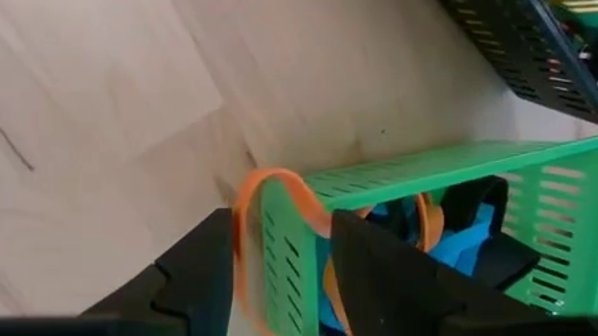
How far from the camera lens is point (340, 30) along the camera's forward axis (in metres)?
0.173

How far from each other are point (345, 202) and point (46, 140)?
9.5cm

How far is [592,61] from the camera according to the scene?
0.201 metres

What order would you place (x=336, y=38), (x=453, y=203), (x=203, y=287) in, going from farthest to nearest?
(x=453, y=203), (x=336, y=38), (x=203, y=287)

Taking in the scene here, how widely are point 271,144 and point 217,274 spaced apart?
0.100 meters

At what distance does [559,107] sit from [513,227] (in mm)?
61

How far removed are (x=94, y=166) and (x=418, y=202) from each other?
0.123m

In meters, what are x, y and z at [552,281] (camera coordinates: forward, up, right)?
(0.219, -0.053, 0.119)

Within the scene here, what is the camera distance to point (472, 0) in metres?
0.169

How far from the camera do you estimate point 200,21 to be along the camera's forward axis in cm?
14.3

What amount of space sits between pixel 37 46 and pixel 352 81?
0.118 m

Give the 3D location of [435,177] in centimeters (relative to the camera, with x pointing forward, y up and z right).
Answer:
(13.8, -0.3, 4.2)

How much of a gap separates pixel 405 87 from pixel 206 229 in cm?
13.8

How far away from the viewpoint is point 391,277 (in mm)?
77

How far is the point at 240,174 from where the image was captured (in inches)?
6.50

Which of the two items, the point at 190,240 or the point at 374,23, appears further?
the point at 374,23

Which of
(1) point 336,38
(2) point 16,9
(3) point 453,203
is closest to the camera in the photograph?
(2) point 16,9

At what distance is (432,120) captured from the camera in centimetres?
21.1

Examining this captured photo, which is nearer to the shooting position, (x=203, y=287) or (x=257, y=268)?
(x=203, y=287)

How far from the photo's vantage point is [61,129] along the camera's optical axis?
12.8cm

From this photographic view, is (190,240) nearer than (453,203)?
Yes

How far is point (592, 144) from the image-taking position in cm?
17.7

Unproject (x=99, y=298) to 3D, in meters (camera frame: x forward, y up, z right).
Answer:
(0.148, -0.047, -0.072)
